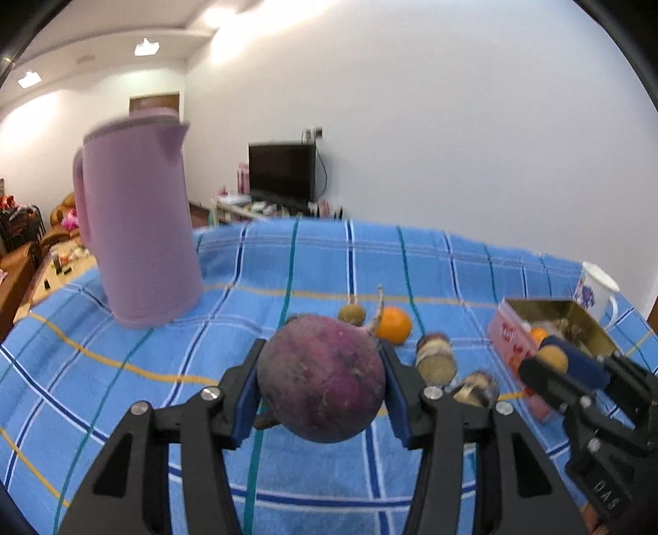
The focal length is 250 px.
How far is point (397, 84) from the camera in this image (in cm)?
110.0

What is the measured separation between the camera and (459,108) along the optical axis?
94.4 cm

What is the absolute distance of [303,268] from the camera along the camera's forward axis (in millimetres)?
332

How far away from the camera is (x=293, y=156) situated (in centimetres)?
166.2

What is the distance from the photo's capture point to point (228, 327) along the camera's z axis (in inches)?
9.14

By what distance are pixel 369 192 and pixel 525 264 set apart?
51.53 inches

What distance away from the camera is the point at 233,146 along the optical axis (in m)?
2.341

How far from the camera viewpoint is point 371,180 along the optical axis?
4.879ft

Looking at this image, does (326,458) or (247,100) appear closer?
(326,458)

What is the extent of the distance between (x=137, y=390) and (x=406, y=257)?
1.188 feet

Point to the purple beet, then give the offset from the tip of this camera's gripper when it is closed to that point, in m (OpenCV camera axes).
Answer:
[323,377], offset (0.001, -0.005, -0.056)

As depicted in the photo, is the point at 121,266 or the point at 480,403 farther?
the point at 121,266

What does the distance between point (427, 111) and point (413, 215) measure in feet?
2.087

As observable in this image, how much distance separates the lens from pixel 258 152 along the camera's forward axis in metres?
1.882

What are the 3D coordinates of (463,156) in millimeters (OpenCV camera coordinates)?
(743, -659, 1053)

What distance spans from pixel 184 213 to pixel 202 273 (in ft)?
0.384

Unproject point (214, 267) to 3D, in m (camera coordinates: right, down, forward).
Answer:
(-0.158, -0.021, 0.346)

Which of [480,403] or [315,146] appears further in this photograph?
[315,146]
